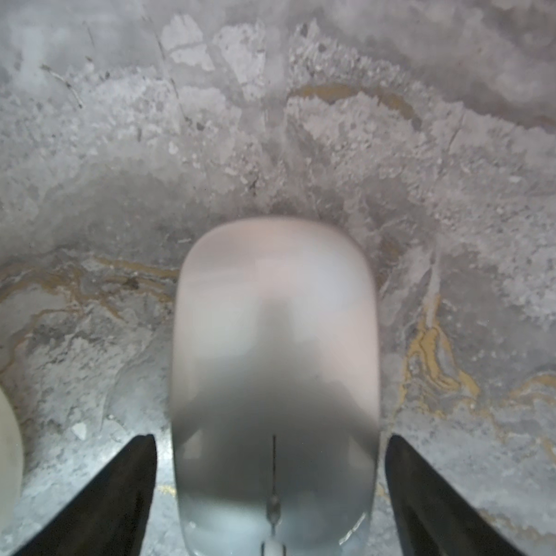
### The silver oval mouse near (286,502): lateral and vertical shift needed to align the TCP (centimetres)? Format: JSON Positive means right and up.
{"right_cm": 0.4, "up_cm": -0.1}

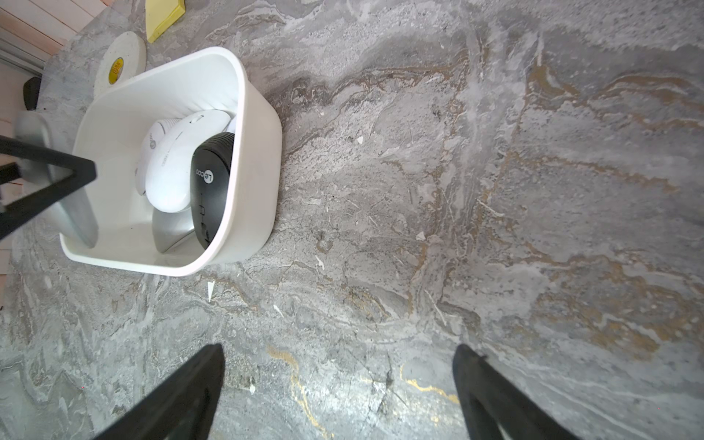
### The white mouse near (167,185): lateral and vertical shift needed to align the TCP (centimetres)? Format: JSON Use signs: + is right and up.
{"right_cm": -14.9, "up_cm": 1.5}

